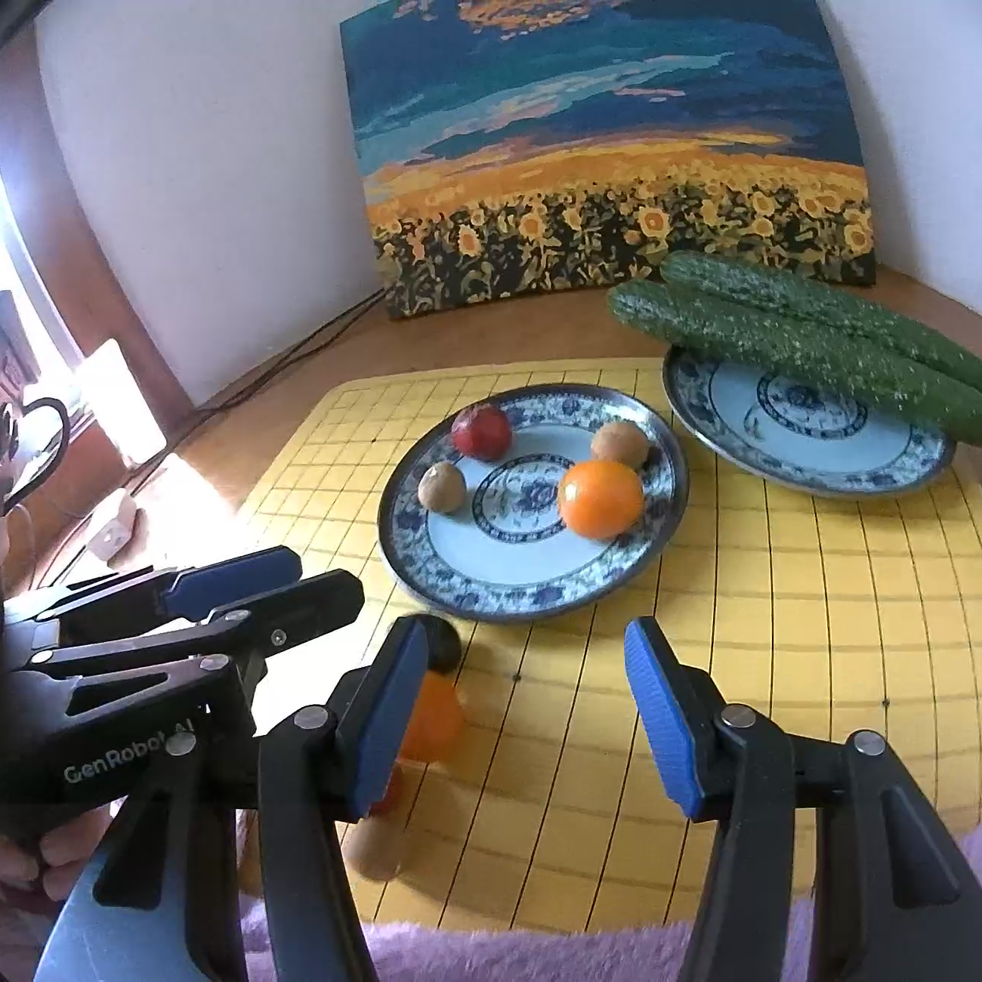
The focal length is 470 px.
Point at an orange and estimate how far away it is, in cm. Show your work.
Location: (600, 495)
Edges: (557, 499), (643, 499)
Apparent span = 643 - 557 = 86 px
Actual span ≈ 3.4 cm
Depth = focal length · actual span / apparent span = 470 · 3.4 / 86 = 18.6 cm
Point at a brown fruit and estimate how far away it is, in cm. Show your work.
Location: (622, 441)
Edges: (594, 435), (649, 450)
Apparent span = √((649 - 594)² + (450 - 435)²) = 57 px
Actual span ≈ 2.6 cm
Depth = focal length · actual span / apparent span = 470 · 2.6 / 57 = 21.4 cm
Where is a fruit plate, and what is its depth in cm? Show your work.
Location: (504, 557)
Edges: (391, 570), (674, 434)
Apparent span = √((674 - 391)² + (570 - 434)²) = 314 px
Actual span ≈ 14.4 cm
Depth = focal length · actual span / apparent span = 470 · 14.4 / 314 = 21.6 cm
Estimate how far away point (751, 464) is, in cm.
18.5
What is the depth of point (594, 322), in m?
0.344
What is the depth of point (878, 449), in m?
0.185
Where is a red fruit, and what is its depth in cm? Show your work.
Location: (483, 427)
Edges: (454, 421), (510, 440)
Apparent span = √((510 - 454)² + (440 - 421)²) = 59 px
Actual span ≈ 3.0 cm
Depth = focal length · actual span / apparent span = 470 · 3.0 / 59 = 23.9 cm
